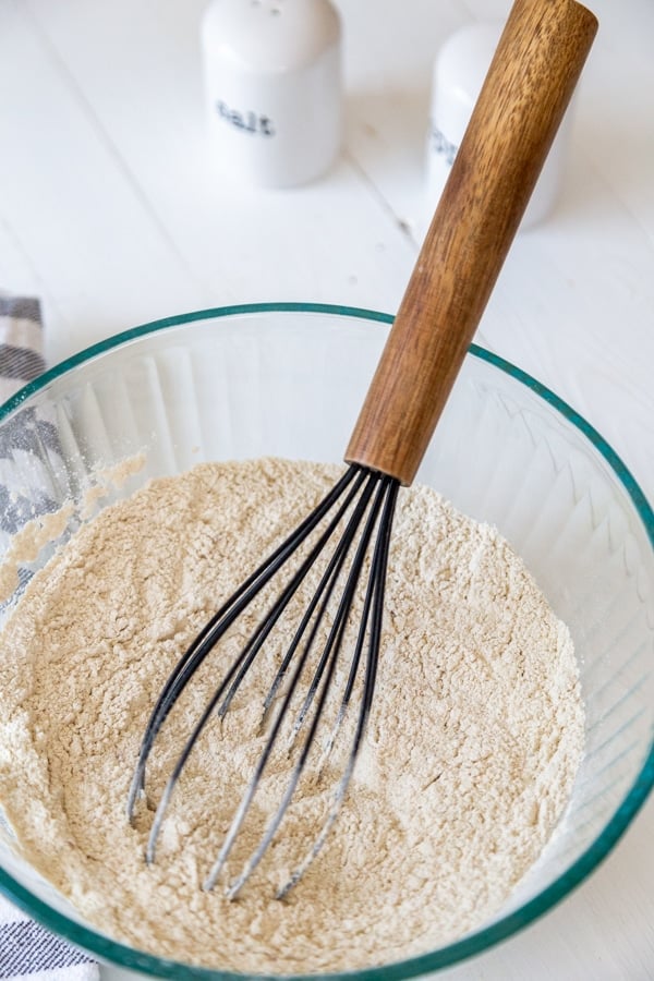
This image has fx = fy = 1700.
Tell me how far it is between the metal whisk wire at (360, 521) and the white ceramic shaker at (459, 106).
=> 207 millimeters
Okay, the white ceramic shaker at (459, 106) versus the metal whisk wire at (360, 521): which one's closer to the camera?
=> the metal whisk wire
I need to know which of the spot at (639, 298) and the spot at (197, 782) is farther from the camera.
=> the spot at (639, 298)
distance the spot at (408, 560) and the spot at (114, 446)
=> 119 millimeters
